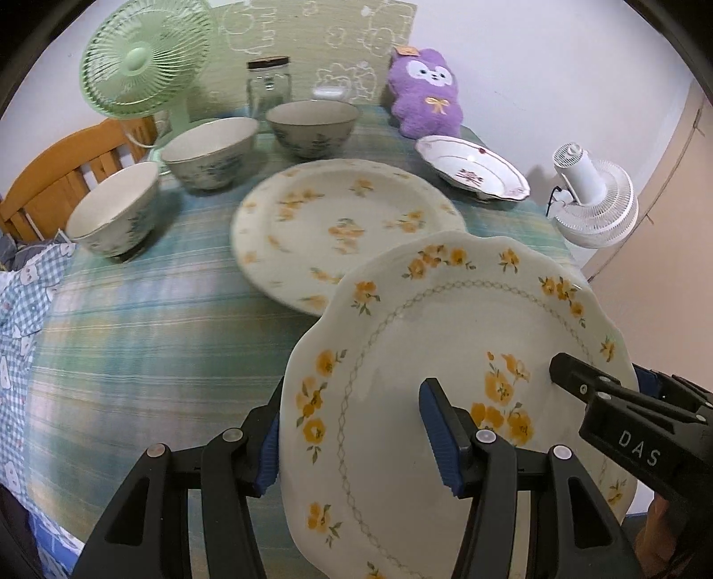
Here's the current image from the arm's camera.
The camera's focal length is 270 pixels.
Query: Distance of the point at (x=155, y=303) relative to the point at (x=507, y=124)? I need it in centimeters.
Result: Estimated: 78.9 centimeters.
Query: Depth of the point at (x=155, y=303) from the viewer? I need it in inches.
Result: Maybe 7.8 inches.
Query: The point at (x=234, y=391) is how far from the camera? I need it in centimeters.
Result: Somewhere near 17.0 centimeters.
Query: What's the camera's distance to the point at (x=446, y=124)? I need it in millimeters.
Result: The point at (x=446, y=124) sits about 384 millimeters away.
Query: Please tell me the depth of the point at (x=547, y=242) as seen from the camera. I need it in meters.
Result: Roughly 0.297 meters.
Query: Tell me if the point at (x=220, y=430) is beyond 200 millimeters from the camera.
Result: Nope
